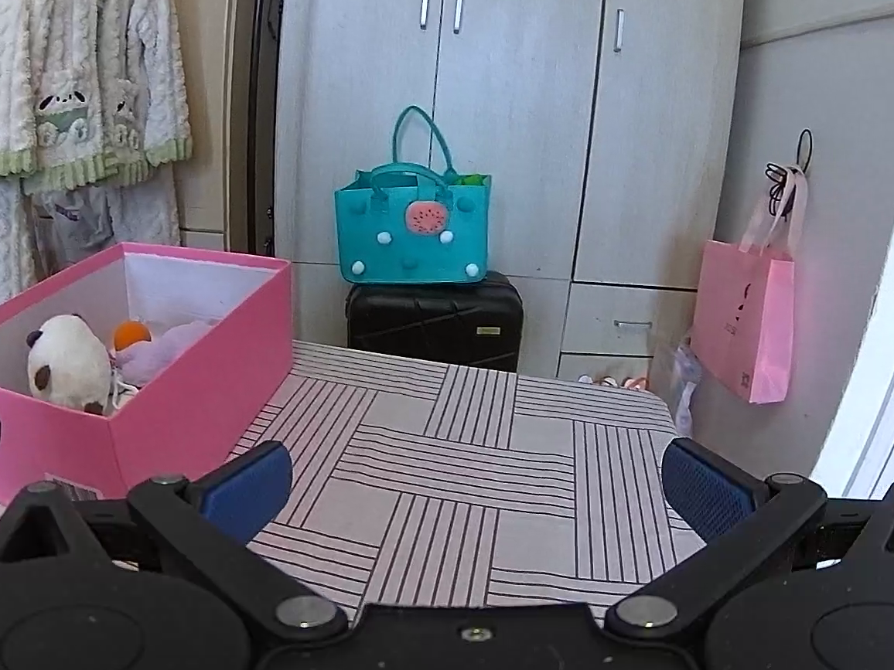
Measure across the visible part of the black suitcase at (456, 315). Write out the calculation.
Actual size ≈ 35.3 cm
Opposite edges: (345, 300), (522, 325)
Size in the image = sqrt((522 - 345)^2 + (325 - 300)^2) = 179 px
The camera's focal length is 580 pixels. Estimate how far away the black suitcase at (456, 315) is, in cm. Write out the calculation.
Distance = focal length * actual size / size in the image = 580 * 35.3 / 179 = 114.4 cm
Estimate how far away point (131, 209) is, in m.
1.220
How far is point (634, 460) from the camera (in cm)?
46.1
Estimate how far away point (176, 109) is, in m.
1.123
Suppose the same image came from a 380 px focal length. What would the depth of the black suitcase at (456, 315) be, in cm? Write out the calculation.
Distance = focal length * actual size / size in the image = 380 * 35.3 / 179 = 74.9 cm
